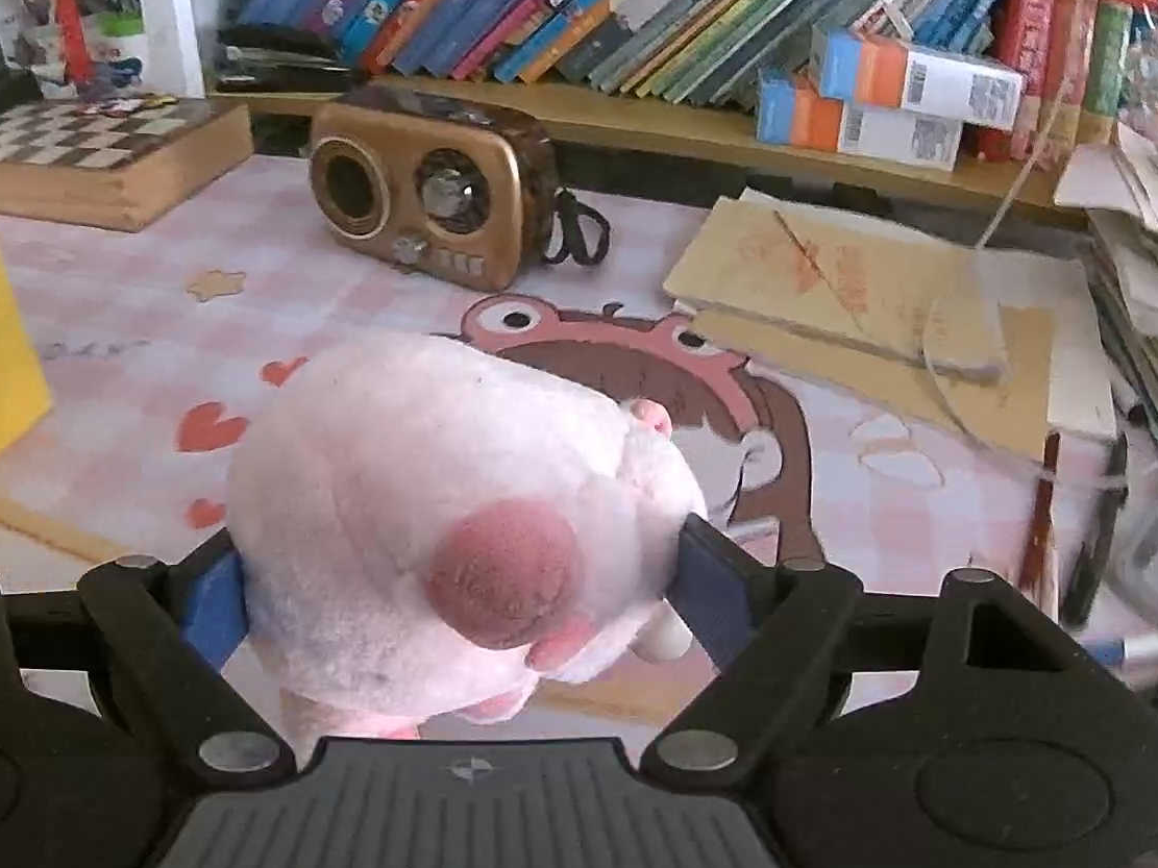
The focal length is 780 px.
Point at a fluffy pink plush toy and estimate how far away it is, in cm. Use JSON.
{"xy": [453, 513], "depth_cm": 10.4}
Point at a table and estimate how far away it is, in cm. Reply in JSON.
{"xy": [131, 315], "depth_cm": 40.6}
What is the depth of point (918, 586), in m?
0.238
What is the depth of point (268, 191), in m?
0.533
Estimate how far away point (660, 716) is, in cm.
21.0
